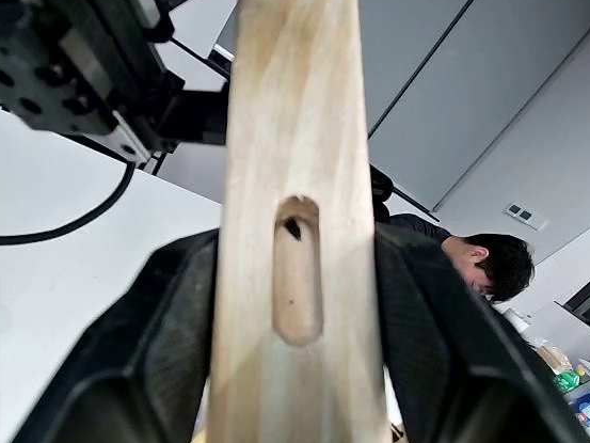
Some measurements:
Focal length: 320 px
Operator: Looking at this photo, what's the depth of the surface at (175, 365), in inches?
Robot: around 2.4in
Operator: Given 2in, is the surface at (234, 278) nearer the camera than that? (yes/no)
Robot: no
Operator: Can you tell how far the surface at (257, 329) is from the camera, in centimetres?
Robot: around 7.3cm
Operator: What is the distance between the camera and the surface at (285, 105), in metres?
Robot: around 0.092m
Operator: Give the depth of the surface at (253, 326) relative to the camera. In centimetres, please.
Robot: around 7.3cm
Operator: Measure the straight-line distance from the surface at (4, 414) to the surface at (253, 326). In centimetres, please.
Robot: around 28.3cm
